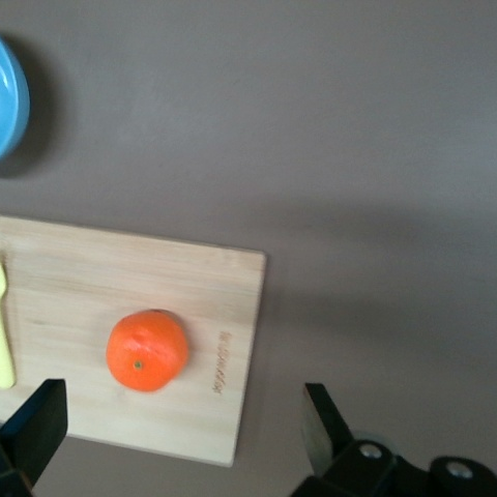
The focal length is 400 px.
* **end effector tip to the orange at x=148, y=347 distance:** 20.0 cm
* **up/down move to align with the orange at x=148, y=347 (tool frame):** down 3.9 cm
